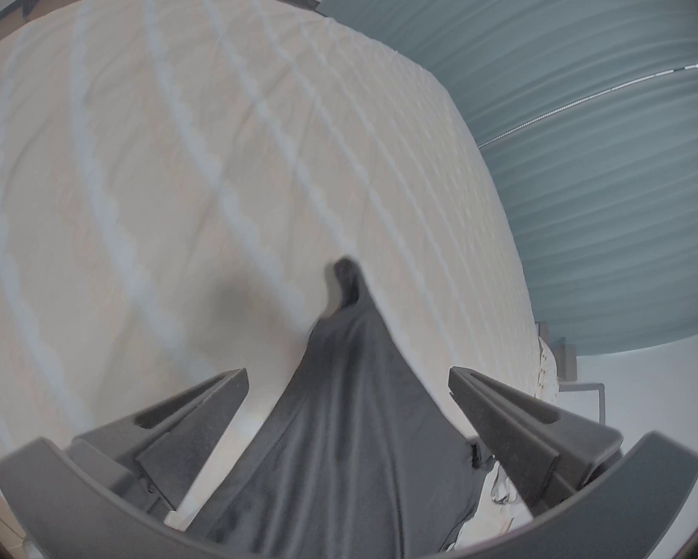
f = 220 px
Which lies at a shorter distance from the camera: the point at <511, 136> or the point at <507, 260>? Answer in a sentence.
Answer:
The point at <507, 260> sits closer.
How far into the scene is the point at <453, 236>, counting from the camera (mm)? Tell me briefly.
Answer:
Estimated at 368 mm.
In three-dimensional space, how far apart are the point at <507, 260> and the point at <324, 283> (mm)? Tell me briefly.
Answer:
Close to 790 mm.
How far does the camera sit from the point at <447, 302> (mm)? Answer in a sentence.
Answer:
It's about 309 mm away.
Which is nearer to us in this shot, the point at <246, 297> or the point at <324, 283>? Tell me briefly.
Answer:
The point at <246, 297>, it seems.
